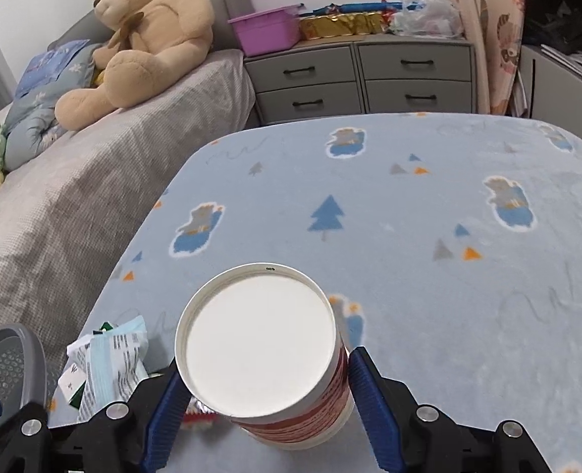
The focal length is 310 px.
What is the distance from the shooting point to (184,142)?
2.774 feet

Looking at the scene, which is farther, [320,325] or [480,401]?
[480,401]

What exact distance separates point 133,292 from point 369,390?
11.09 inches

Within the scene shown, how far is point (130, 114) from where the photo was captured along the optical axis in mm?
755

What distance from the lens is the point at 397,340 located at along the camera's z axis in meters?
0.196

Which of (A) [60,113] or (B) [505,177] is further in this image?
(A) [60,113]

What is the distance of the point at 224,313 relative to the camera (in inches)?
3.91

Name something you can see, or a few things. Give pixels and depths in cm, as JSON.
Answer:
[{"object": "red-and-white paper cup", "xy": [257, 339], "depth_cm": 9.1}]

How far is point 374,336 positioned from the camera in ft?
0.665

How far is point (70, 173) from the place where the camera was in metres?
0.534

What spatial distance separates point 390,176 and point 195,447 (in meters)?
0.319

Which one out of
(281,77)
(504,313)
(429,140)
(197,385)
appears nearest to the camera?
(197,385)

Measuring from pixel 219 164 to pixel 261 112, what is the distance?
972 mm

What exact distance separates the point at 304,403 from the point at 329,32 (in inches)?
57.05

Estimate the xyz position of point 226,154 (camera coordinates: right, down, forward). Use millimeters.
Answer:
(-98, -129, 467)

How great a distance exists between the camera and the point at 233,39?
3.899 ft

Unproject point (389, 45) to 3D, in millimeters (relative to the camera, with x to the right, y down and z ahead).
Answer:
(378, -736, 979)

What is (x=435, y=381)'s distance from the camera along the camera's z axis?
0.168 metres
